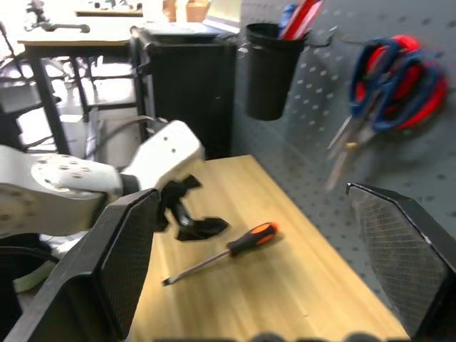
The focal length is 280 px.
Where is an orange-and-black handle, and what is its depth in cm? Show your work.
Pixel: (263, 233)
Edges: (248, 230), (257, 245)
Size in pixels = √((257 − 248)² + (245 − 230)²) = 17 px
True size ≈ 2.3 cm
Depth = focal length × true size ÷ size in pixels = 280 × 2.3 ÷ 17 = 37.9 cm
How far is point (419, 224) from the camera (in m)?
0.070
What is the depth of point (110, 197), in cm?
25.3
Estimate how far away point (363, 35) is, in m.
0.313
